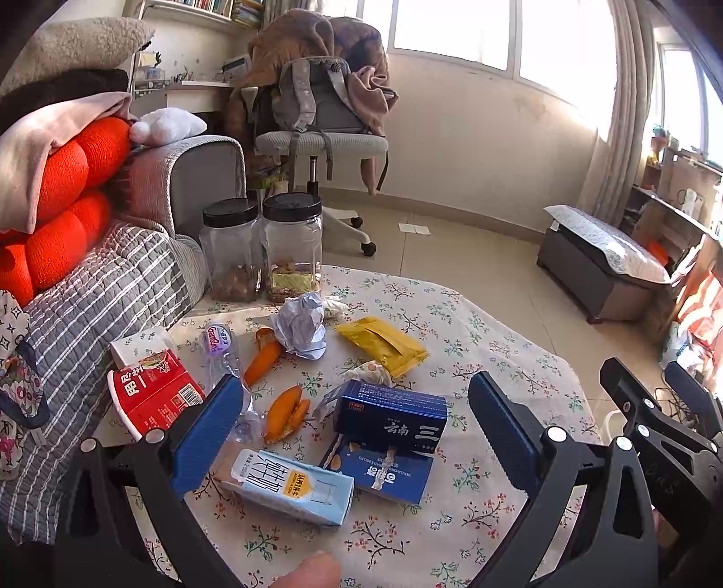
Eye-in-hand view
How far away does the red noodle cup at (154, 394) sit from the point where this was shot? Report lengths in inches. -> approximately 7.7 inches
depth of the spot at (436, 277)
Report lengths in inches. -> approximately 42.9 inches
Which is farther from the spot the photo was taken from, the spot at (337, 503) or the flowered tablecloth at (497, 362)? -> the flowered tablecloth at (497, 362)
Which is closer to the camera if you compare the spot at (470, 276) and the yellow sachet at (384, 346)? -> the yellow sachet at (384, 346)
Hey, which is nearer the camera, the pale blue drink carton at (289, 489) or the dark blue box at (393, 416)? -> the pale blue drink carton
